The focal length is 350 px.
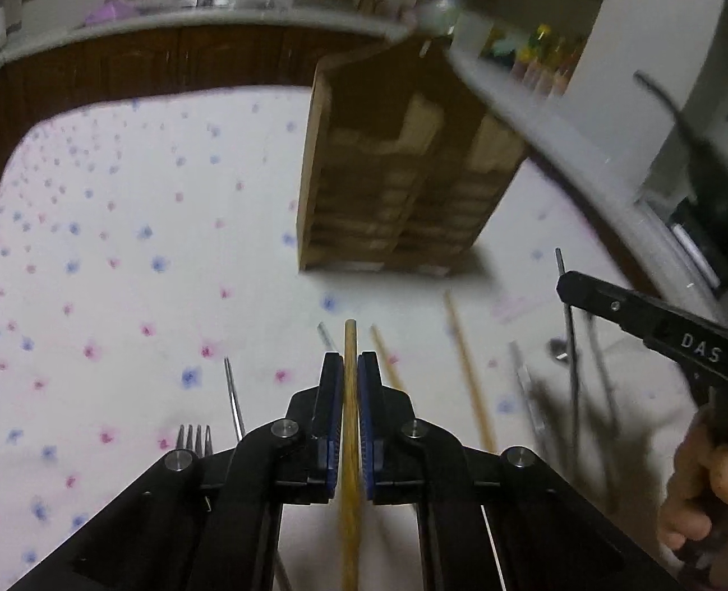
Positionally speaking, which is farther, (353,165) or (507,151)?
(507,151)

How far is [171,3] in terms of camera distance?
91.4cm

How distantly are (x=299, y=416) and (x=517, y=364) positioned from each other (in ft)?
0.74

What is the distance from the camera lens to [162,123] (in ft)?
1.14

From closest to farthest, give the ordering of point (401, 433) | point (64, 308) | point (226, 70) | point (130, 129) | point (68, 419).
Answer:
point (401, 433) < point (68, 419) < point (64, 308) < point (130, 129) < point (226, 70)

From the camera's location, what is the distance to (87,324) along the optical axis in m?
0.18

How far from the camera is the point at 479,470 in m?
0.07

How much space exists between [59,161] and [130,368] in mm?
307

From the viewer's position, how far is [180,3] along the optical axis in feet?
3.02

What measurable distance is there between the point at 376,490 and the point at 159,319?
0.20 metres

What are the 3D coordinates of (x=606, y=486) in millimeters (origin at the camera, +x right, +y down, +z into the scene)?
(205, 163, 204)

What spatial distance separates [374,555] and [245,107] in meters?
0.49

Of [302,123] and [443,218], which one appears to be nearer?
[443,218]

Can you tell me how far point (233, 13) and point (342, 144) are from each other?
1.06m

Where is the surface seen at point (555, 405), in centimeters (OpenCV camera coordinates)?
(15.8, 9.2, 24.4)

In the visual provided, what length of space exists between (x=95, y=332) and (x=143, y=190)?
0.16 metres

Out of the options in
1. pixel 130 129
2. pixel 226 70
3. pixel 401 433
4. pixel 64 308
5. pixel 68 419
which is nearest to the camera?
pixel 401 433

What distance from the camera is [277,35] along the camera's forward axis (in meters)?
0.88

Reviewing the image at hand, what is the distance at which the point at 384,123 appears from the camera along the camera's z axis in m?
0.24

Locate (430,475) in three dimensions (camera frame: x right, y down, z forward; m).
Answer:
(0.015, 0.039, 0.066)

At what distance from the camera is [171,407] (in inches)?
6.94

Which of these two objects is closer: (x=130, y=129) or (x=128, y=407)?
(x=128, y=407)

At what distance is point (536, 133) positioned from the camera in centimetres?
54.0
